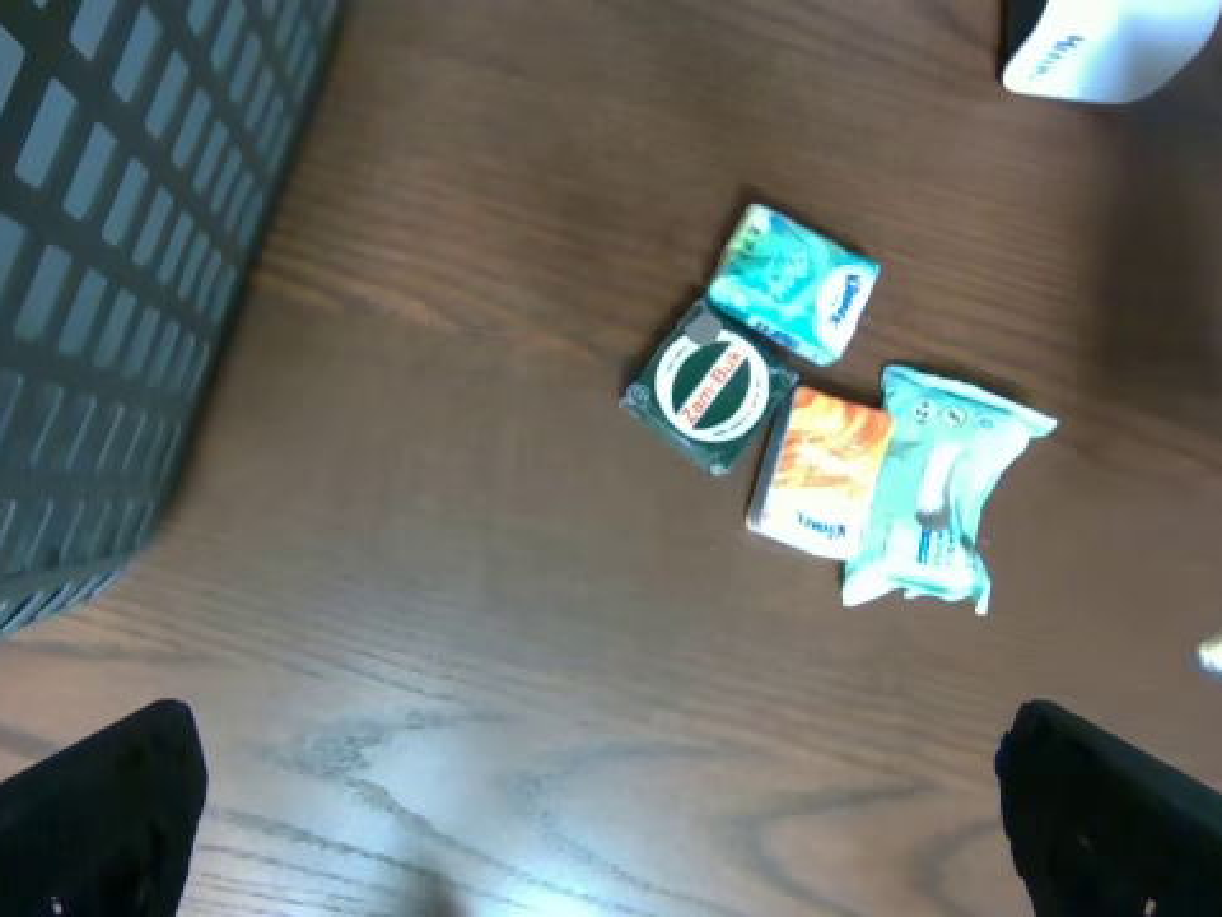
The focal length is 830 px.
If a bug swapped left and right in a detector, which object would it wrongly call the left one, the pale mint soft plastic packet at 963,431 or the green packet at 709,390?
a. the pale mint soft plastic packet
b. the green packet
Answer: a. the pale mint soft plastic packet
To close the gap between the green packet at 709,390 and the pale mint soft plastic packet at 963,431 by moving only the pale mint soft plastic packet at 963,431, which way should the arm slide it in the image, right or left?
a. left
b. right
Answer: a. left
